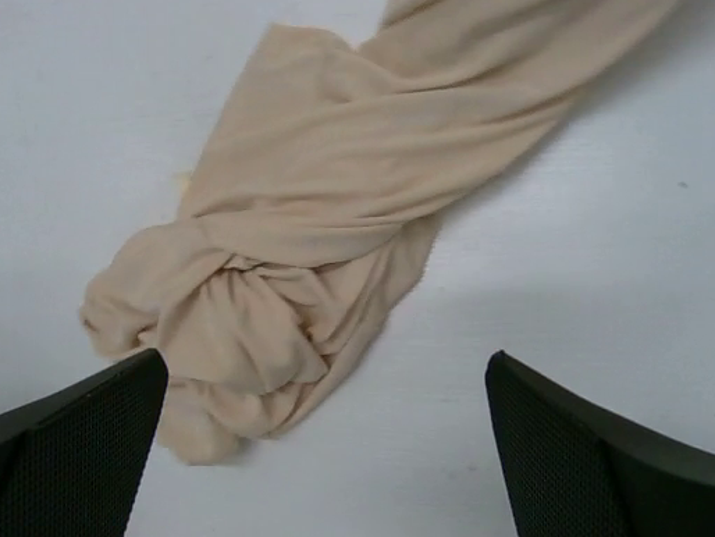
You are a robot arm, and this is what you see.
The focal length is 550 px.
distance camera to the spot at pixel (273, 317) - 381 mm
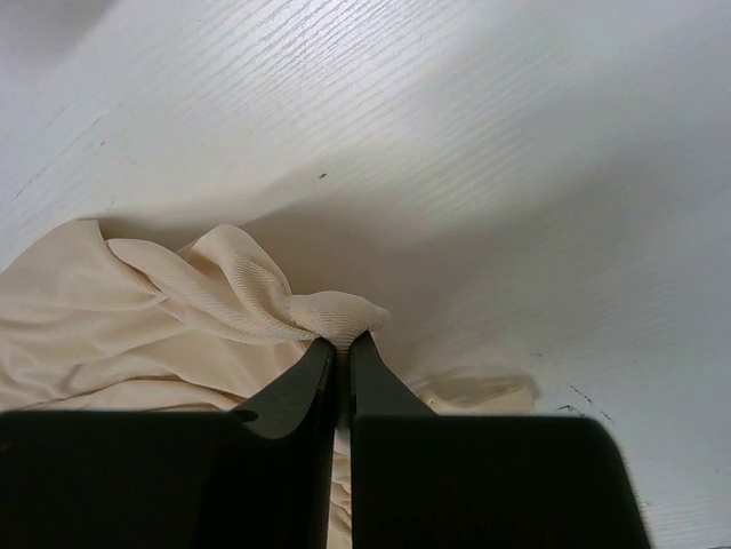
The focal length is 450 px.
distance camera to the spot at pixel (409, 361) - 247 mm
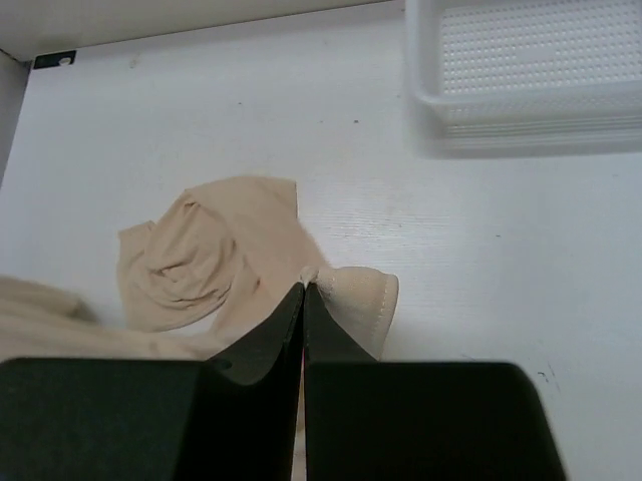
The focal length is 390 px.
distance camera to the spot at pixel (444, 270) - 521 mm
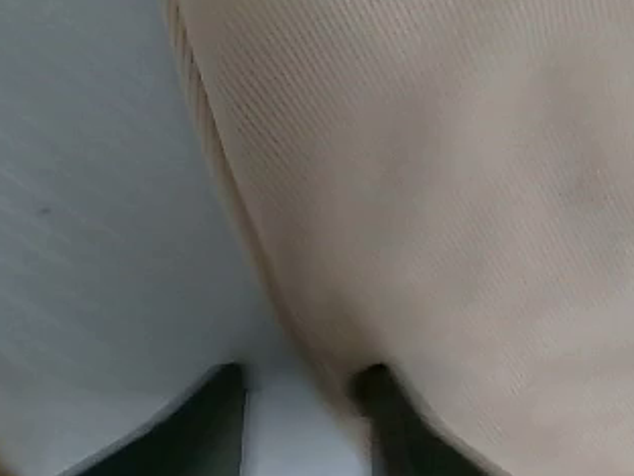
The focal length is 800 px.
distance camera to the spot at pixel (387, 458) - 97 mm
